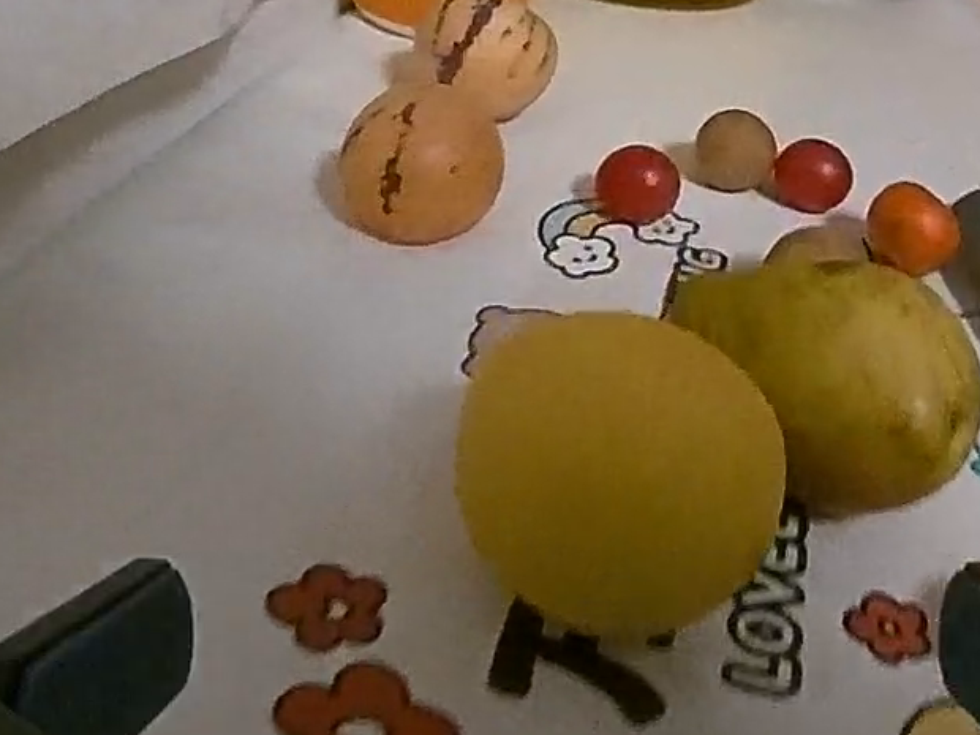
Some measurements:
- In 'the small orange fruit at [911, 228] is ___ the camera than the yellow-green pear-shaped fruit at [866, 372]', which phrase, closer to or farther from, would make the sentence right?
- farther from
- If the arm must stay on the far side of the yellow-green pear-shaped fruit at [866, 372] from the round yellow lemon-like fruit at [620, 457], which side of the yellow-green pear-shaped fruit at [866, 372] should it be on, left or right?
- right
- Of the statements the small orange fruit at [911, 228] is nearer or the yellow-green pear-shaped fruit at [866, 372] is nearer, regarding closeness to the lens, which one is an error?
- the small orange fruit is nearer
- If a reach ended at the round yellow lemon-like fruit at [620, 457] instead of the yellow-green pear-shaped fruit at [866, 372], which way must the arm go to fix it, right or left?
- right
